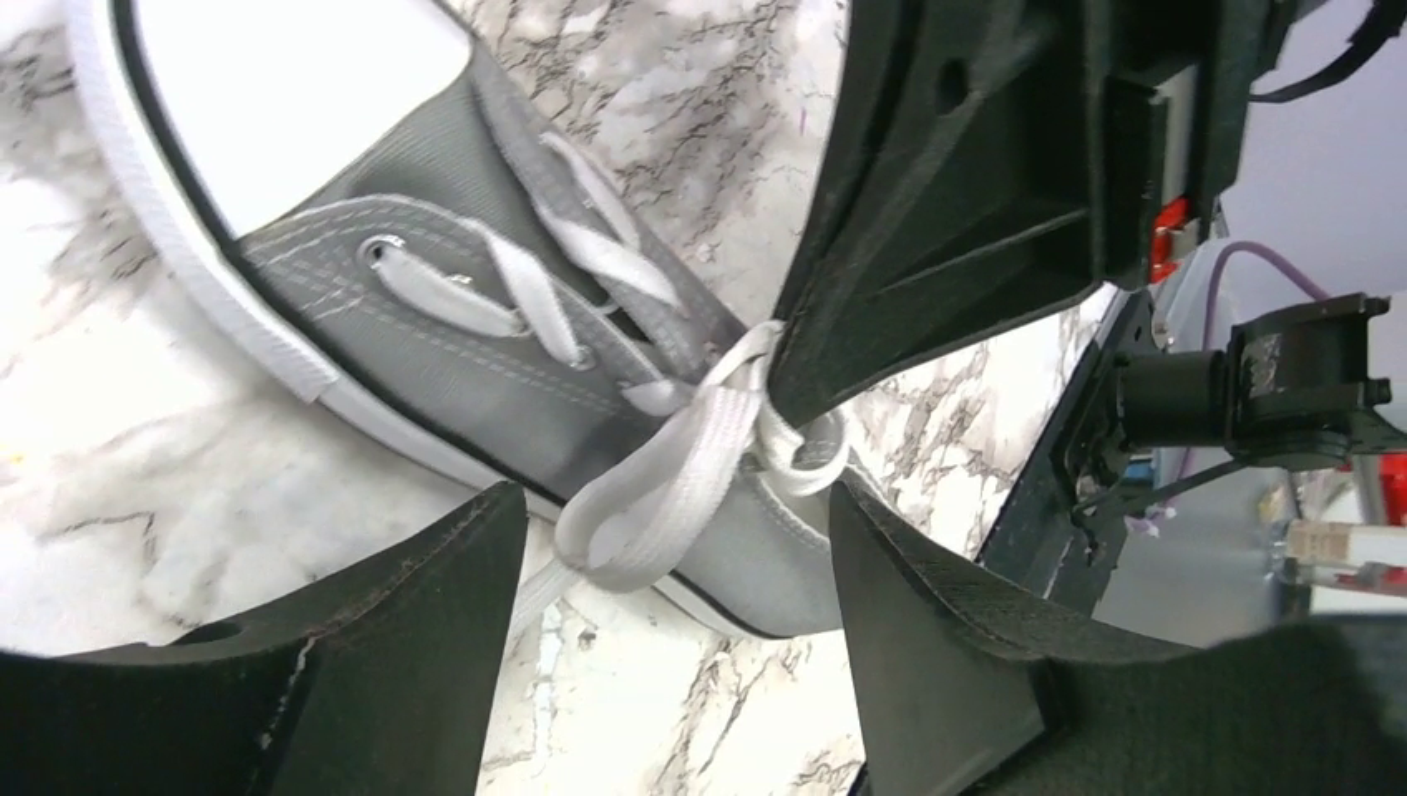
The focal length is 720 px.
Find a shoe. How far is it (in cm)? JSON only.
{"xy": [394, 232], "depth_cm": 14.6}
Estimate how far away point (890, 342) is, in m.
0.17
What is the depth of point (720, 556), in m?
0.21
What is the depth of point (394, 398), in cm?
16.0
